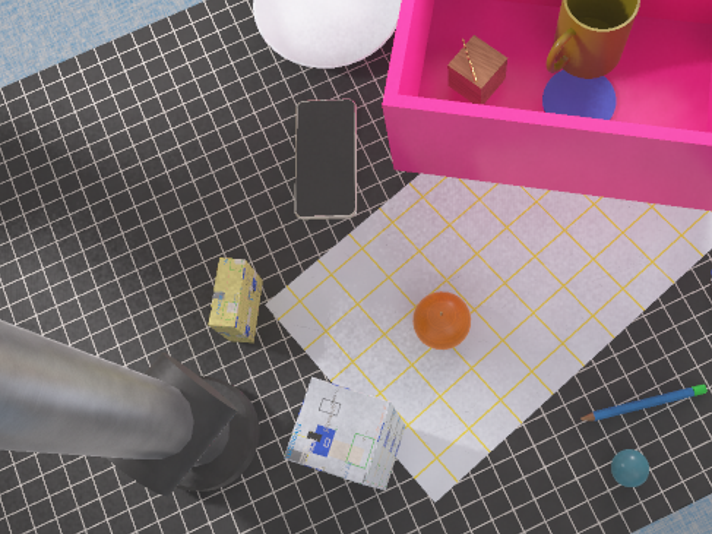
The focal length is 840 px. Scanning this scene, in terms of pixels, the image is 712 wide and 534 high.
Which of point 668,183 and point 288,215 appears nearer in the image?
point 668,183

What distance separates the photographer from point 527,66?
1034 mm

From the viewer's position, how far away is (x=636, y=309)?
3.077ft

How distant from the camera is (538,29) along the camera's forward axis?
1.046 meters

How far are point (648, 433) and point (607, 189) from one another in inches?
11.06

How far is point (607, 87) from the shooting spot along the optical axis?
101.0 centimetres

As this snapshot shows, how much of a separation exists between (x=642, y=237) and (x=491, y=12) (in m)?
0.346

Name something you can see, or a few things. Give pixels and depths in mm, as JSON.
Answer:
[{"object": "mug", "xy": [597, 8], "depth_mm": 1012}, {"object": "block", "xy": [483, 69], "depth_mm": 984}, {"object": "bowl", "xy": [328, 0], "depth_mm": 1090}]

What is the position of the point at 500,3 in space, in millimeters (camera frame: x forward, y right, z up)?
(1063, 185, 335)

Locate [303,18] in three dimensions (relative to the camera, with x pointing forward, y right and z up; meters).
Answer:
(1.087, -0.066, 0.318)

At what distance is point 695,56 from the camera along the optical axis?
1.013 meters

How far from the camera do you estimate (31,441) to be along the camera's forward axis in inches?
19.96

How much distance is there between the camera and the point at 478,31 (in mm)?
1055

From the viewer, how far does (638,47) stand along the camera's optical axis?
1024 millimetres

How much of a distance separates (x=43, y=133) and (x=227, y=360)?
1.255 feet

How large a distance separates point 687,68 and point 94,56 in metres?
0.750
